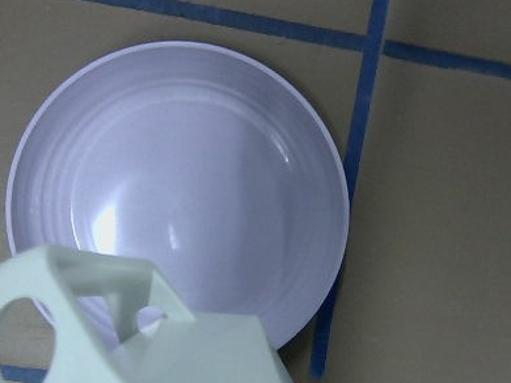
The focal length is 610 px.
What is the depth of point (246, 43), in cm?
35.9
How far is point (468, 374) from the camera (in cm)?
40.2
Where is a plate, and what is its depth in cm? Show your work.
Pixel: (176, 154)
Edges: (31, 119), (346, 232)
Size in pixels = √((346 − 31)² + (232 − 119)²) = 335 px
True size ≈ 19.1 cm
Distance from the camera = focal length × true size ÷ size in pixels = 610 × 19.1 ÷ 335 = 34.8 cm
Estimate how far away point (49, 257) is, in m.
0.146
